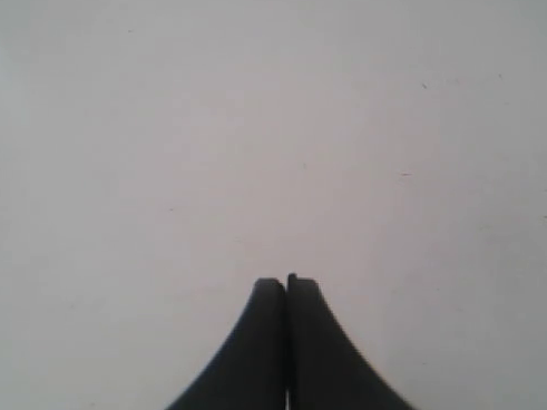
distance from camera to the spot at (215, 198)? approximately 33.0cm
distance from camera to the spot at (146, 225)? approximately 31.9cm
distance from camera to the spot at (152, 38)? approximately 47.3cm
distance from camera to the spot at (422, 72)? approximately 41.1cm
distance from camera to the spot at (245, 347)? approximately 8.9cm
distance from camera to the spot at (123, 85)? approximately 42.6cm
